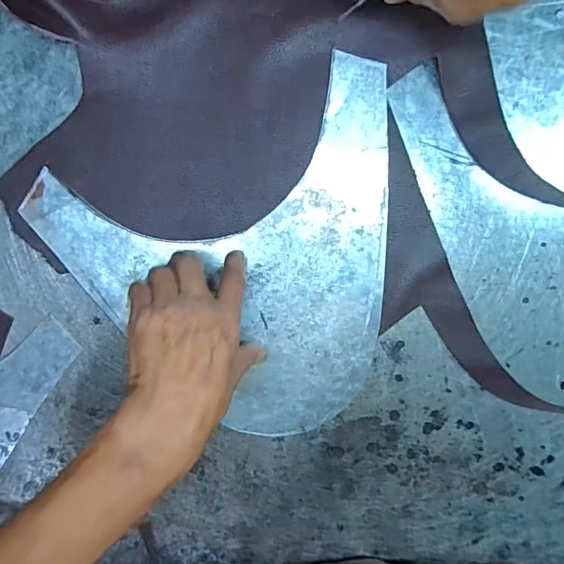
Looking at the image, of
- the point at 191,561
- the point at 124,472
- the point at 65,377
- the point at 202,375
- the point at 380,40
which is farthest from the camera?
the point at 191,561

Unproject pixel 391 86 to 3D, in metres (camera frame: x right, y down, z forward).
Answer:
(0.088, -0.161, 0.354)

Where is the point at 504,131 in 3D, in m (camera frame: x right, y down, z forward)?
(0.182, -0.125, 0.368)

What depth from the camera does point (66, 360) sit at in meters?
0.379

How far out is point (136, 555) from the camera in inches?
16.40

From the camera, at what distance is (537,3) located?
1.157ft

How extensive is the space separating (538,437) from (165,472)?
0.345m

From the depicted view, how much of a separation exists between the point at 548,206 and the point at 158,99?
1.118 feet

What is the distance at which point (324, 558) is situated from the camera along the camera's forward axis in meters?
0.426

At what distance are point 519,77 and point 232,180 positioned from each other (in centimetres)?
25.0

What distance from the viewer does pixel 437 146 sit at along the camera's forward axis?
1.203 feet

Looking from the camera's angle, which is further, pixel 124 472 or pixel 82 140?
pixel 82 140

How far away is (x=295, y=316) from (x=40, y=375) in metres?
0.238

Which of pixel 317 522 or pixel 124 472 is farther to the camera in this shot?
pixel 317 522

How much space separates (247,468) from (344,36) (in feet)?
1.265

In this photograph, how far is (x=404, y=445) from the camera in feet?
1.360

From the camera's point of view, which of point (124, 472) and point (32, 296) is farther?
point (32, 296)

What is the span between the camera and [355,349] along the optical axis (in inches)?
15.41

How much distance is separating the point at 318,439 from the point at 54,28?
415mm

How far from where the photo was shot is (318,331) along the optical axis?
1.266 feet

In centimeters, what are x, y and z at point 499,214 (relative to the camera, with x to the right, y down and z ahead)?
(18.3, -5.9, 38.2)

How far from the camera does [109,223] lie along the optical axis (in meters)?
0.357

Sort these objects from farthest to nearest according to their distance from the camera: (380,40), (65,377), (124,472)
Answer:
1. (65,377)
2. (380,40)
3. (124,472)
